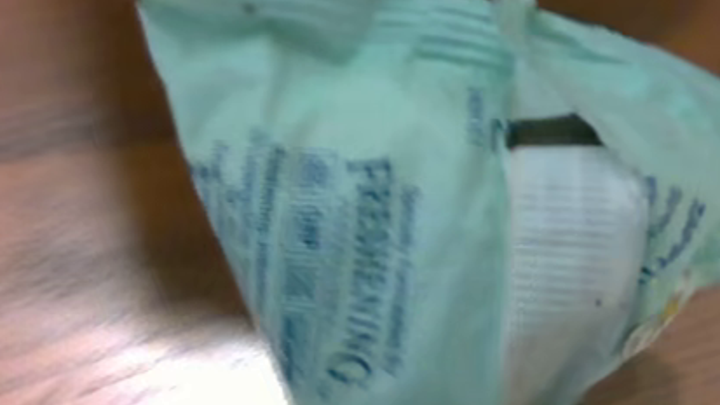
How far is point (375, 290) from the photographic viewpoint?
67 millimetres

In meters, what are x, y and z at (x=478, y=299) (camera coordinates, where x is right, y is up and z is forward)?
(0.014, -0.012, 0.067)

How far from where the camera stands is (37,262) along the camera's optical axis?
0.293 ft

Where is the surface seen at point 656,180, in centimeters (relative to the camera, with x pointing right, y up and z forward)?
(4.0, 0.3, 7.2)

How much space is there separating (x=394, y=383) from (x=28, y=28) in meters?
0.065

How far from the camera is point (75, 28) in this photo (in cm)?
7.8

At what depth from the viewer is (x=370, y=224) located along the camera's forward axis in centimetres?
6.8

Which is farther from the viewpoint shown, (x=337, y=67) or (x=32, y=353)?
(x=32, y=353)

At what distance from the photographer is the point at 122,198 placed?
87mm

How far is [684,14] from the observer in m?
0.084

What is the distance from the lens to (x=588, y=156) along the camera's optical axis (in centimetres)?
6.9

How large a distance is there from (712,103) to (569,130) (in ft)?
0.092

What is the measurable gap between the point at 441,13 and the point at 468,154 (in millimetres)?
21

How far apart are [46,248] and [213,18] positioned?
0.141 feet

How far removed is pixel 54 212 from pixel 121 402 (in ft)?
0.116

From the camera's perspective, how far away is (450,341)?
0.219 ft

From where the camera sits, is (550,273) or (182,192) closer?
(550,273)

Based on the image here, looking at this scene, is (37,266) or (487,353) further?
(37,266)

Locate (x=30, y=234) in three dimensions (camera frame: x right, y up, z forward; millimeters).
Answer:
(-47, -5, 88)

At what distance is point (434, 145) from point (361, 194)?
11 mm

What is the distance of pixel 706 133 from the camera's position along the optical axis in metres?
0.078
